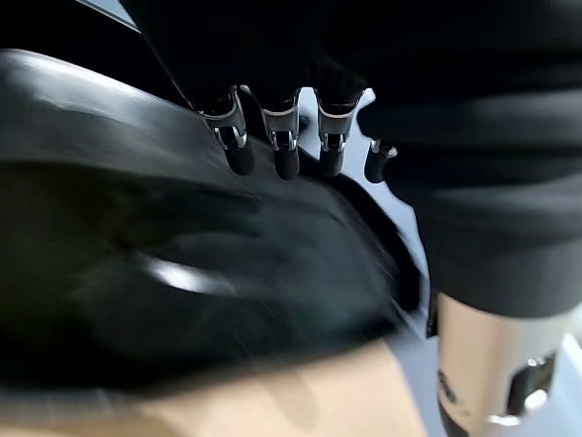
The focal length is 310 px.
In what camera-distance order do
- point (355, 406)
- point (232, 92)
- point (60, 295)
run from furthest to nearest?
point (355, 406) → point (60, 295) → point (232, 92)

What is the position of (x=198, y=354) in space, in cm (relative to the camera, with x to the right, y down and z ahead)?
(-4.8, 7.1, 15.9)

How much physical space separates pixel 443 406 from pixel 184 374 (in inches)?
4.85

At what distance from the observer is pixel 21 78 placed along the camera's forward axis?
14.6 cm

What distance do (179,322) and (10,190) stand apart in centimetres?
9.2

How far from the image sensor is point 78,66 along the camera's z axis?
16.3cm

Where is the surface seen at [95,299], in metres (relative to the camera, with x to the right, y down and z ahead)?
(-0.091, 0.038, 0.147)

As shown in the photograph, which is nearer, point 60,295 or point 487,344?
point 487,344

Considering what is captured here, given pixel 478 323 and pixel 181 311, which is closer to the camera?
pixel 478 323

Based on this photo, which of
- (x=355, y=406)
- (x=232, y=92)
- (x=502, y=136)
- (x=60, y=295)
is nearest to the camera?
(x=502, y=136)

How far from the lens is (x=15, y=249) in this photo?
13.7cm

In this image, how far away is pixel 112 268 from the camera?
15.3 cm

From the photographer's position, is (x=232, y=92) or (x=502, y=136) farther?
(x=232, y=92)

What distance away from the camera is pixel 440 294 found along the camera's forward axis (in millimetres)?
70

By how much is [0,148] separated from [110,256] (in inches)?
2.39

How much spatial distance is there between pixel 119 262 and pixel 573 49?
6.77 inches

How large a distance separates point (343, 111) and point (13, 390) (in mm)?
179

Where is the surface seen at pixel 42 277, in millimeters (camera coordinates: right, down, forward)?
(-110, 27, 141)

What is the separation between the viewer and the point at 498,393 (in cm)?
7.1

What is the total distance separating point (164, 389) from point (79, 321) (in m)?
0.051

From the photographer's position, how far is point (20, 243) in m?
0.138

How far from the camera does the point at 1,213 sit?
135 millimetres

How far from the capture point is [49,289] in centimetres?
14.2
